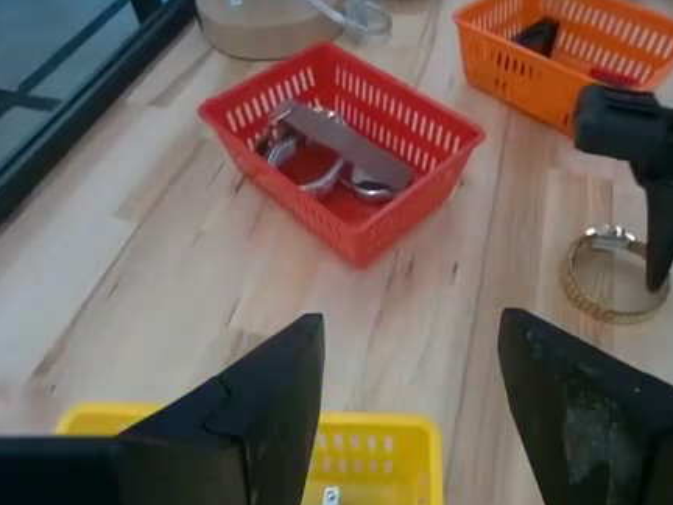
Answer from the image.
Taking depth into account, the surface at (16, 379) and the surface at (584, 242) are 0.344 metres apart.
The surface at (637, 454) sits 0.059 metres from the camera.
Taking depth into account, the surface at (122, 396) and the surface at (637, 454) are 0.271 metres apart.
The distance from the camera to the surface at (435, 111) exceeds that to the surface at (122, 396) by 0.043 metres.
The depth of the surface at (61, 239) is 0.351 metres.
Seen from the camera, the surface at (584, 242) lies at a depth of 0.311 metres.
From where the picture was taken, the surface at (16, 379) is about 0.290 metres away.
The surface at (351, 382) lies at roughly 0.270 metres from the camera.
